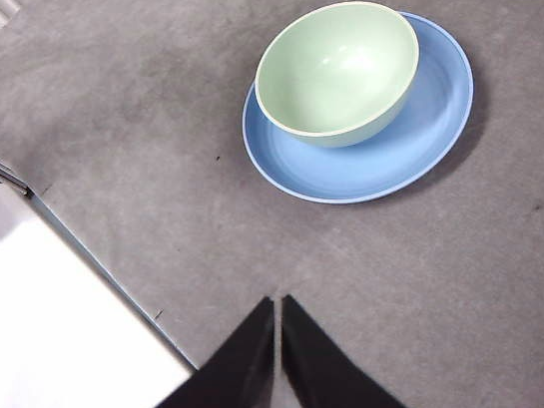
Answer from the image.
the plate @ column 426, row 135 z distance from camera ... 14.7 inches
the bowl @ column 338, row 72 observed depth ... 16.4 inches
spatial distance the bowl @ column 338, row 72 to the plate @ column 426, row 135 ... 4.1 inches
range to point column 9, row 34 ... 26.3 inches
nearest pick (point column 386, row 304, point column 24, row 407) ... point column 386, row 304
farthest of point column 443, row 106 and point column 119, row 70 ... point column 119, row 70
